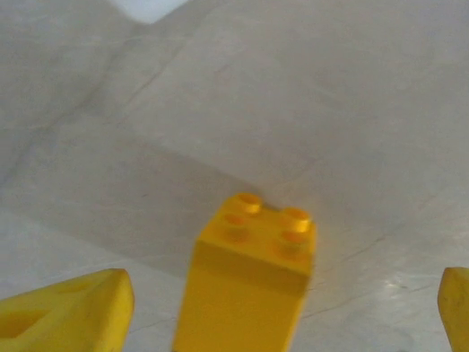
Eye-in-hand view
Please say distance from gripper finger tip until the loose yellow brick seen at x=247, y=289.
The fingertips are 1.0 centimetres from the loose yellow brick seen at x=247, y=289.
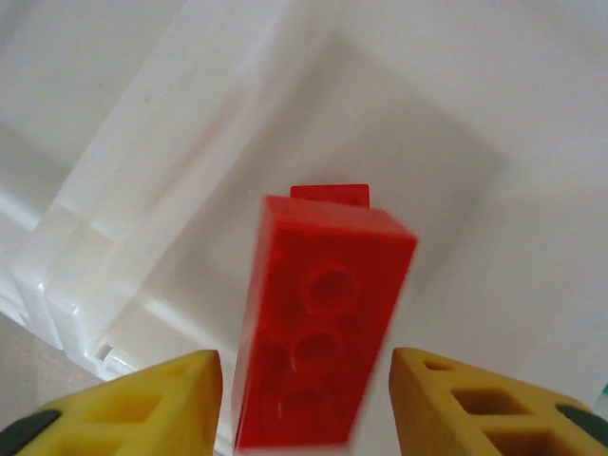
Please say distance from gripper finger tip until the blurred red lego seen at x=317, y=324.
The fingertips are 2.2 centimetres from the blurred red lego seen at x=317, y=324.
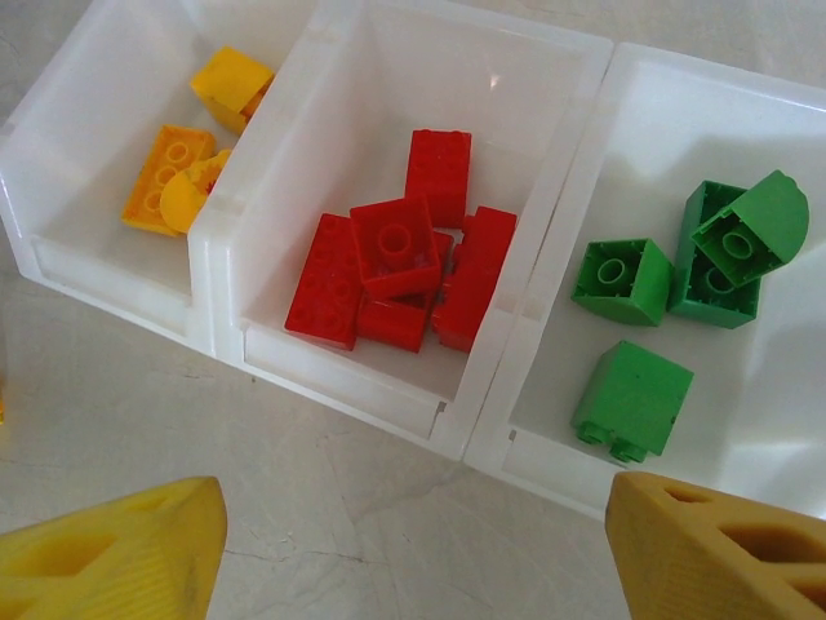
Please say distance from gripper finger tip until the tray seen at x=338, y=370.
The fingertips are 12.3 centimetres from the tray seen at x=338, y=370.
